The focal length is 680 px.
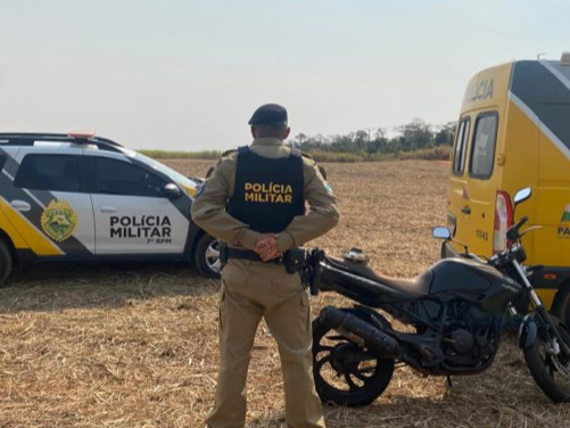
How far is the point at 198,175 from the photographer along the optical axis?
24.2 metres

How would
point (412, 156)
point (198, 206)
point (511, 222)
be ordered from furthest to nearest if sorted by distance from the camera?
point (412, 156)
point (511, 222)
point (198, 206)

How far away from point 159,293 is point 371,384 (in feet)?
12.0

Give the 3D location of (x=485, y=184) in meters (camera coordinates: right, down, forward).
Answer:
(1.76, -0.25, 5.92)

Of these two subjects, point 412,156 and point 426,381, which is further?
point 412,156

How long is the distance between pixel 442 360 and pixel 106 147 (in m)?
5.25

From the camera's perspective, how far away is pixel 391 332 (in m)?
4.38

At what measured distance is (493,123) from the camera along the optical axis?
19.4 ft

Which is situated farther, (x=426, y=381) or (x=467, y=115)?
(x=467, y=115)

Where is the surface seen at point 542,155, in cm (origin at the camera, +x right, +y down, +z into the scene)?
(212, -48, 556)

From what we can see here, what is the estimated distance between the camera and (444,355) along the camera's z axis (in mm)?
4459

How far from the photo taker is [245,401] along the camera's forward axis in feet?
11.9

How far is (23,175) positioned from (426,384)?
5135 mm

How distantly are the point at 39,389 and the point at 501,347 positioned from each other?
3.79 metres

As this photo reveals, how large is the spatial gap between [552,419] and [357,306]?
145 centimetres

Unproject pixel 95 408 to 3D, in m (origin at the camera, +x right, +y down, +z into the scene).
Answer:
(-1.24, 1.27, 4.48)

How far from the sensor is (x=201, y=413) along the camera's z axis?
14.4ft

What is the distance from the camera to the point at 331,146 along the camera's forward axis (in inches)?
1700

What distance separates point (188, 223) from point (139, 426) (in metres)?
4.11

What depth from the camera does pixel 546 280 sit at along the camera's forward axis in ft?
18.5

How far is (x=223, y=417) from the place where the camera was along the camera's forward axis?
11.8 feet

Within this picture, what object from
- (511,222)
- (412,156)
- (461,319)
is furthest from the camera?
(412,156)

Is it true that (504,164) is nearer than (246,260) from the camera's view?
No
